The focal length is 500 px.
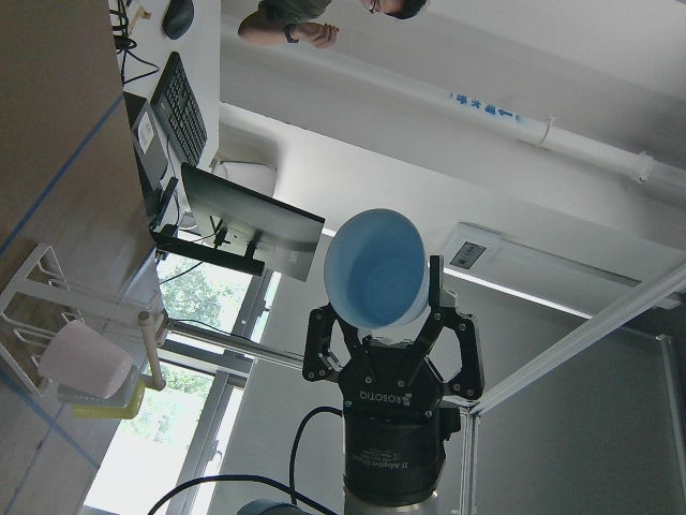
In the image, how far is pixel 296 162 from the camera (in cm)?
257.7

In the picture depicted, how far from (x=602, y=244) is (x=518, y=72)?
3.309 feet

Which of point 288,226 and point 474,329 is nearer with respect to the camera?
point 474,329

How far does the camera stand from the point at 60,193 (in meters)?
0.67

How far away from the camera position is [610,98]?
267.8 cm

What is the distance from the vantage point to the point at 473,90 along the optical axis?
2.75 meters

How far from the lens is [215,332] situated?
1373 mm

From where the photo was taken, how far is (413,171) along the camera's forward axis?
2.43m

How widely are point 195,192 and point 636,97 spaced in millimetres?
2554

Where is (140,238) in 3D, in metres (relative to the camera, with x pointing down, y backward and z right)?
(-0.044, -1.013, -0.411)

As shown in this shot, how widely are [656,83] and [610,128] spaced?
1.004 feet

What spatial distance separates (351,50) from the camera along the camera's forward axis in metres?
2.68

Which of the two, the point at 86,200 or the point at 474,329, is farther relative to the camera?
the point at 86,200

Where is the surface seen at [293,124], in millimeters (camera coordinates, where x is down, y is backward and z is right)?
(-643, -2367, -239)

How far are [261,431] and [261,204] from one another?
169.0cm

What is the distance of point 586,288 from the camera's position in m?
2.83

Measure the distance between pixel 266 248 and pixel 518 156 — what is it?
172.3 centimetres

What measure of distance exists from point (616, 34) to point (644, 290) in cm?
210.6

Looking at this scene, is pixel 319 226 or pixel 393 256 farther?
pixel 319 226

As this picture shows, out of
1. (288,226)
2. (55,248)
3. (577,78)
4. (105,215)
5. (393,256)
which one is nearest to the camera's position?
(393,256)

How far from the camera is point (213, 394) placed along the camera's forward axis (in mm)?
2648

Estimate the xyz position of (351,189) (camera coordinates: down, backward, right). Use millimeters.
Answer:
(-378, -2656, 41)

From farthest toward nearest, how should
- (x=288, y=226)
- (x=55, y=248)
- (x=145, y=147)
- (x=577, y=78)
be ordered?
(x=577, y=78) > (x=288, y=226) > (x=145, y=147) > (x=55, y=248)
